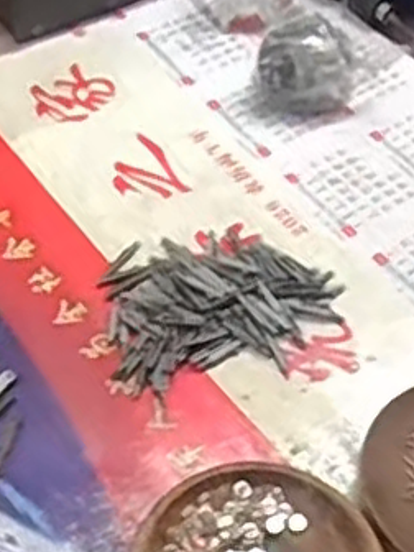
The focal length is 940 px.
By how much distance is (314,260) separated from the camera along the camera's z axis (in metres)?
0.54

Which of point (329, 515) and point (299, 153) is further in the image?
point (299, 153)

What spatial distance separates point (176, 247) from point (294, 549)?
197 mm

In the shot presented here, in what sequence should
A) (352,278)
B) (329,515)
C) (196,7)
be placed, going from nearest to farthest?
1. (329,515)
2. (352,278)
3. (196,7)

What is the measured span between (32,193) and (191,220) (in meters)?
0.10

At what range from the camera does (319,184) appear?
58.0 centimetres

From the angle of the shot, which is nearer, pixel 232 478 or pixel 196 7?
pixel 232 478

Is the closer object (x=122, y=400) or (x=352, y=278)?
(x=122, y=400)

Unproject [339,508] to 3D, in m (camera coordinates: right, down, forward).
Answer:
(0.061, 0.107, 0.423)

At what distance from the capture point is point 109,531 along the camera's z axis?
424 millimetres

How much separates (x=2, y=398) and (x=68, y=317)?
62mm

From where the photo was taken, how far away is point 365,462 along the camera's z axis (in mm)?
435

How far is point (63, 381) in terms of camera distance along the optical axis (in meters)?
0.48

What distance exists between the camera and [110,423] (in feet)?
1.53

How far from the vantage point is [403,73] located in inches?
25.65

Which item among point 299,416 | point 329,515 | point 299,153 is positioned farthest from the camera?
point 299,153

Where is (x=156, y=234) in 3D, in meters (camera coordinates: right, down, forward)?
(-0.029, -0.024, 0.551)

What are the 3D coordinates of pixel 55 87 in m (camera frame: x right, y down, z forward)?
(-0.099, -0.122, 0.629)

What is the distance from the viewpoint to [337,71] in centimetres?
60.0

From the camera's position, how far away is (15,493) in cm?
43.9

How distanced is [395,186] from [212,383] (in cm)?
18.8

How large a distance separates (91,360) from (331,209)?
179mm

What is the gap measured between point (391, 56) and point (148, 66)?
16.8 centimetres
